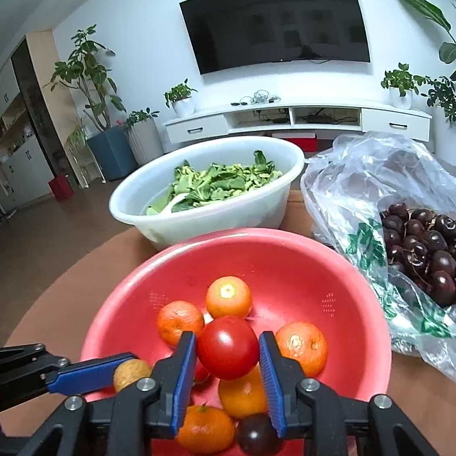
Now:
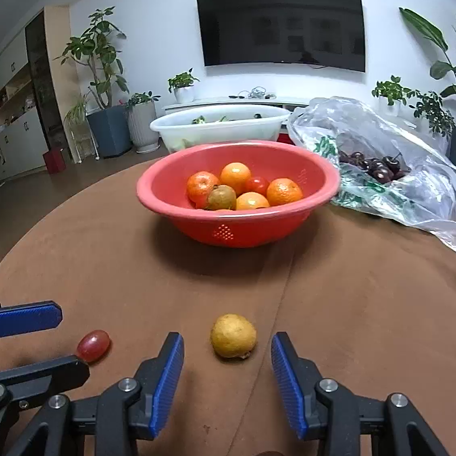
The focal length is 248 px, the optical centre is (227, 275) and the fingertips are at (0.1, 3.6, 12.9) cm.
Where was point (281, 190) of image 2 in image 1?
[294, 346]
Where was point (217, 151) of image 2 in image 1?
[204, 252]
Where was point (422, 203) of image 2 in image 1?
out of view
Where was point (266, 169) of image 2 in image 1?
[273, 278]
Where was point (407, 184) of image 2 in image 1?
out of view
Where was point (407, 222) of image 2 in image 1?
out of view
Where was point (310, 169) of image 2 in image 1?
[341, 296]
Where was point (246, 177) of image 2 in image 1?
[243, 305]
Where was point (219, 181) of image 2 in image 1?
[207, 310]
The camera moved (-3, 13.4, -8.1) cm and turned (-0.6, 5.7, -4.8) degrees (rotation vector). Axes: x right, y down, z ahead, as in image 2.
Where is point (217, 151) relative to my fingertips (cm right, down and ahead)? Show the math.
In image 1: (204, 252)
Lens distortion: too large to triangulate
Depth ≈ 28.5 cm
Right of the camera ≈ -1.2 cm
Down from the camera ≈ -15.6 cm
Offset = (right, down, depth) - fingertips = (-1.2, -15.6, 28.5) - (0.1, 3.6, 12.9) = (-1.3, -19.2, 15.6) cm
Between the fingers? no
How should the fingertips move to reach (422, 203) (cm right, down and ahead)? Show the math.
In image 1: out of view, so can't triangulate
Depth ≈ 20.1 cm
Right of the camera ≈ 21.5 cm
Down from the camera ≈ -7.9 cm
Offset = (right, down, depth) - fingertips = (21.5, -7.9, 20.1) - (0.1, 3.6, 12.9) = (21.4, -11.5, 7.2) cm
Between the fingers? no
